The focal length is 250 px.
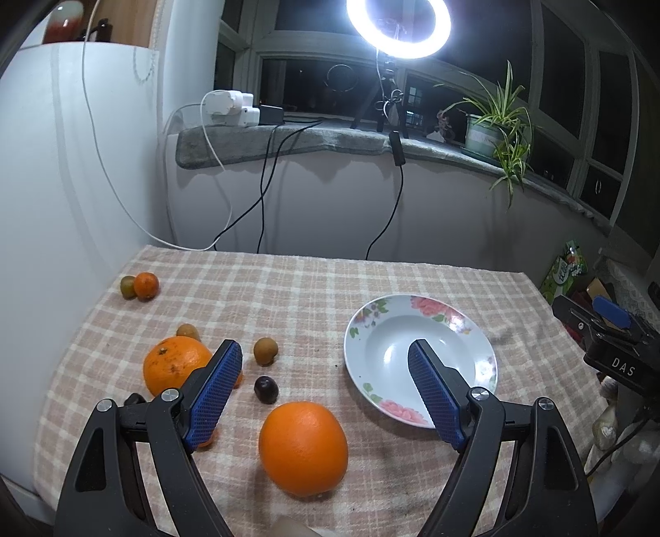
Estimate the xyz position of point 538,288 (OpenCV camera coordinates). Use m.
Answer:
(0.800, 0.050, 0.698)

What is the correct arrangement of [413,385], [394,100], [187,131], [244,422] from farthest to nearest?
[394,100] > [187,131] > [413,385] > [244,422]

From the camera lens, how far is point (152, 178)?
40.3 cm

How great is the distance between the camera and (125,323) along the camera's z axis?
0.25 metres

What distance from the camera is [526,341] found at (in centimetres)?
29.0

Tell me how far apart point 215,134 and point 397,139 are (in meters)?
0.35

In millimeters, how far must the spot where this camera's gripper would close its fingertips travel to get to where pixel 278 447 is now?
81

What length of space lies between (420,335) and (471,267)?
1.508ft

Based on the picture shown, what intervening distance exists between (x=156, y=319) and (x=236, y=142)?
1.142 feet

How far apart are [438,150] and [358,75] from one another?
86.4 centimetres

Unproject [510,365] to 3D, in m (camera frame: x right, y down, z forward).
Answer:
(0.249, 0.120, 0.257)

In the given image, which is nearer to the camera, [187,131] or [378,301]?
[378,301]

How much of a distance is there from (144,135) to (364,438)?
57.8cm

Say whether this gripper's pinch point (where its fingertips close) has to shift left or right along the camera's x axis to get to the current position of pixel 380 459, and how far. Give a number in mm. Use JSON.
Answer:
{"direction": "right", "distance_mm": 48}

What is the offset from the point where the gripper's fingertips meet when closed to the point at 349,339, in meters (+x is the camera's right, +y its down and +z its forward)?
(0.025, 0.030, 0.119)

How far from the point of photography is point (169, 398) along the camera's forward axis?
0.07 m

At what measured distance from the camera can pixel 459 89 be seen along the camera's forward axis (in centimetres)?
87.8

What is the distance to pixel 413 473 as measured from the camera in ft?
0.53

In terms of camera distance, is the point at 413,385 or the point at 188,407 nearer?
the point at 188,407

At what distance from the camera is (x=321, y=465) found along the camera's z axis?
0.13 meters

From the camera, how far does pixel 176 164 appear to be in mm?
433

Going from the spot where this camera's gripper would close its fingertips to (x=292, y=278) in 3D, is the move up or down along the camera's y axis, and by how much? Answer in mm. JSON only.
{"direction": "up", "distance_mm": 30}

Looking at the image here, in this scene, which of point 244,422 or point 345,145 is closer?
point 244,422

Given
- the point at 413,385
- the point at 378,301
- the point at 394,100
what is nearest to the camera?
the point at 413,385

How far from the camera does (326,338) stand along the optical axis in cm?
28.6

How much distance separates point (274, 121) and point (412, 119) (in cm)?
88.6

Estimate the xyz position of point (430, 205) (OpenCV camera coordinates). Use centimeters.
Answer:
(23.7, -15.6, 52.1)
